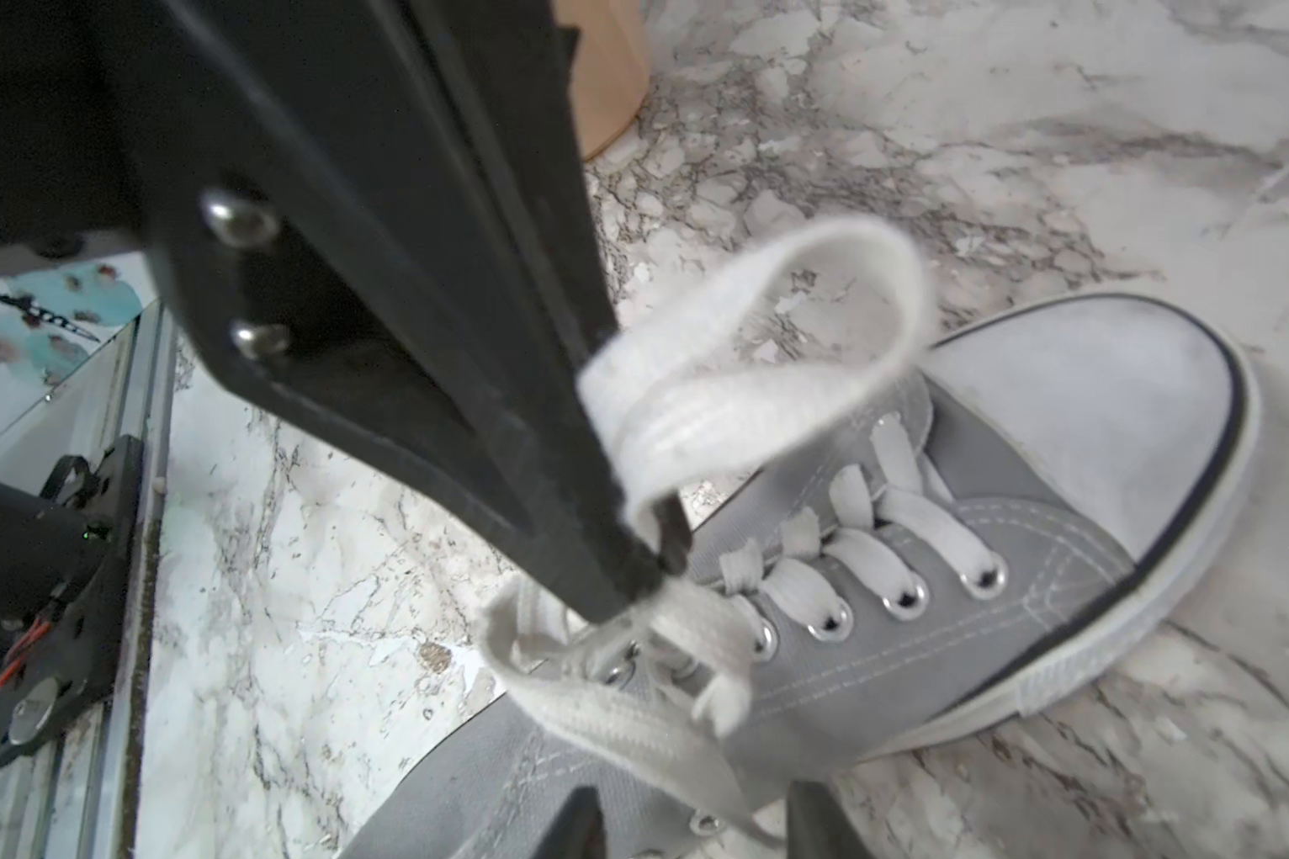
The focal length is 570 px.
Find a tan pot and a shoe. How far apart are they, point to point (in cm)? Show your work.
Tan pot: pixel (609, 78), depth ≈ 31.2 cm
Shoe: pixel (985, 510), depth ≈ 11.9 cm
Gap across the image ≈ 24.3 cm
Depth gap = 31.2 − 11.9 = 19.3 cm
Distance = √(gap across the image² + depth gap²) = √(24.3² + 19.3²) = 31.0 cm
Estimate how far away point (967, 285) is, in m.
0.201
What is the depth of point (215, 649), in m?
0.273
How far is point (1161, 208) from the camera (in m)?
0.185
